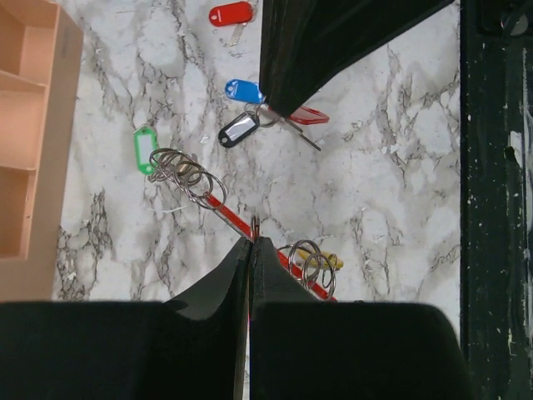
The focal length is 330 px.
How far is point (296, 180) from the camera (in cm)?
34.2
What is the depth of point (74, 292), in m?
0.325
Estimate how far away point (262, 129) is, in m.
0.346
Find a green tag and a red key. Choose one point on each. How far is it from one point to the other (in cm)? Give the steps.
Green tag: at (145, 137), depth: about 33.9 cm
Red key: at (236, 12), depth: about 35.2 cm
Offset across the image: about 16.6 cm
Depth offset = 35.2 - 33.9 = 1.3 cm
Total distance = sqrt(offset across the image^2 + depth offset^2) = sqrt(16.6^2 + 1.3^2) = 16.7 cm
